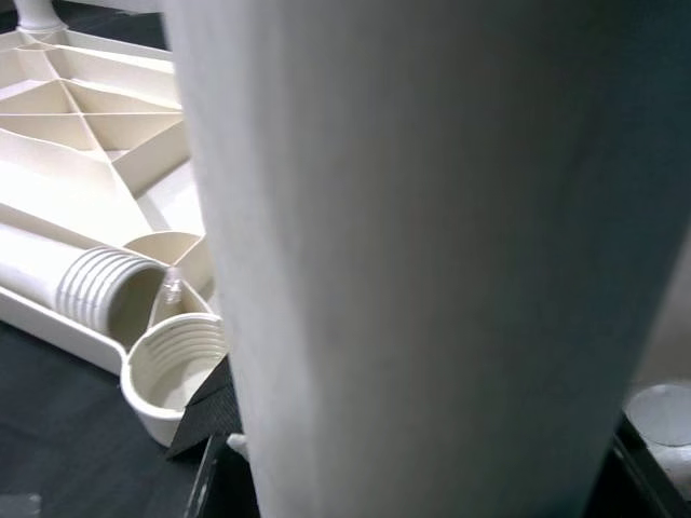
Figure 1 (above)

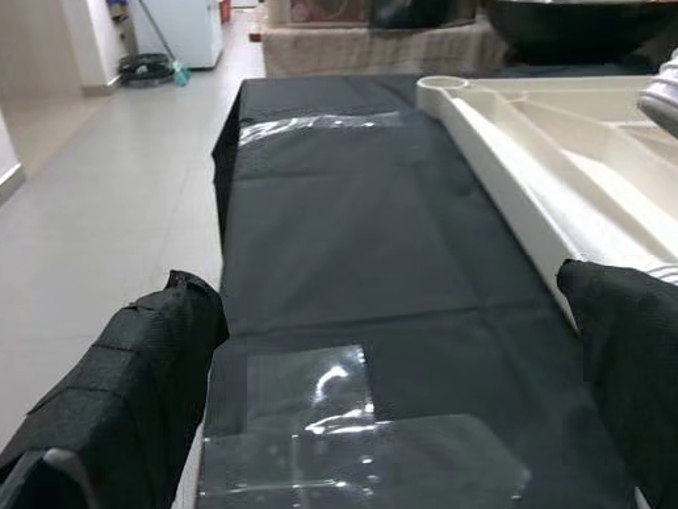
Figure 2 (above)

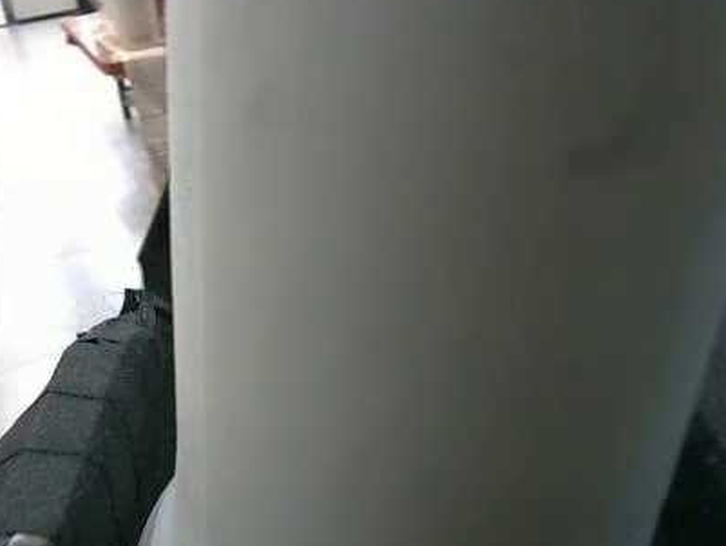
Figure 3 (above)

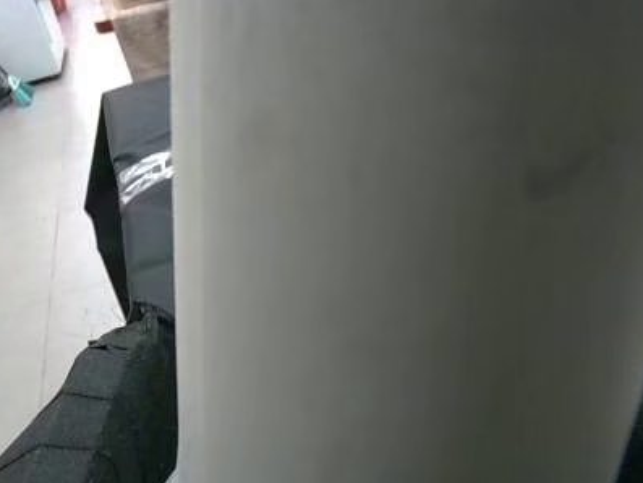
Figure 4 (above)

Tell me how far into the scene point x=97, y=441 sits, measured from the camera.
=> 6.6 centimetres
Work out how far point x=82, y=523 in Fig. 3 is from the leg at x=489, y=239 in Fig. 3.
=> 4.1 centimetres
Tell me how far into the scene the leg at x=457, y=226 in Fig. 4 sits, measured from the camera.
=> 5.1 centimetres
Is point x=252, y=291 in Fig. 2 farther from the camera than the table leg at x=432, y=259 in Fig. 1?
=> Yes
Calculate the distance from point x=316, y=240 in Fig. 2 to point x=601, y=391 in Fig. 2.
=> 28.2 centimetres
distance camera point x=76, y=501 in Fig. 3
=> 6.1 centimetres
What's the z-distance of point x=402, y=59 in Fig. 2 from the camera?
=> 122.0 centimetres
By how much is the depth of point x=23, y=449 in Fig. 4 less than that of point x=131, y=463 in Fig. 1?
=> 13.5 centimetres
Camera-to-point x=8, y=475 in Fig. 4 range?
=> 6.2 centimetres
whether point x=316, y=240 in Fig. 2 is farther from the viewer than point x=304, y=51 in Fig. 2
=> No
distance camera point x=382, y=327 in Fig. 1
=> 5.5 centimetres
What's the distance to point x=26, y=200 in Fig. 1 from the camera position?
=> 31.8 centimetres
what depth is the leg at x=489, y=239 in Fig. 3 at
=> 5.3 centimetres
